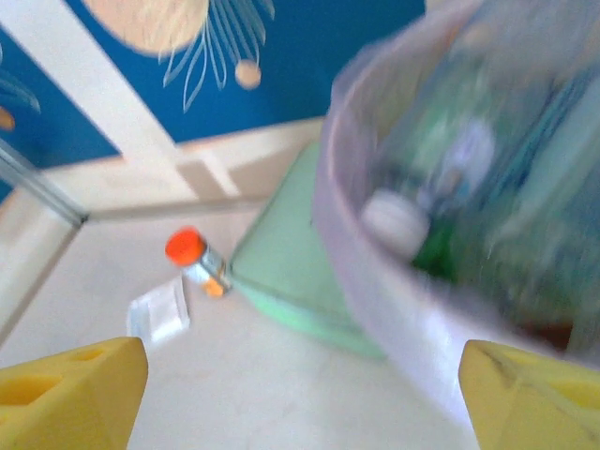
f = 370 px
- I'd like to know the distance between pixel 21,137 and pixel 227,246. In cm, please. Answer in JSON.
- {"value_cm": 46.3}
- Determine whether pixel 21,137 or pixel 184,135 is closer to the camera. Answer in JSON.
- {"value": "pixel 184,135"}
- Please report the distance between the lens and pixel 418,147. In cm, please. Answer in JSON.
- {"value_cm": 21.3}
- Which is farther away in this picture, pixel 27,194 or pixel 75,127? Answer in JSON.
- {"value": "pixel 27,194"}
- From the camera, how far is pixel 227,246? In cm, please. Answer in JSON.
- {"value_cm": 61.4}
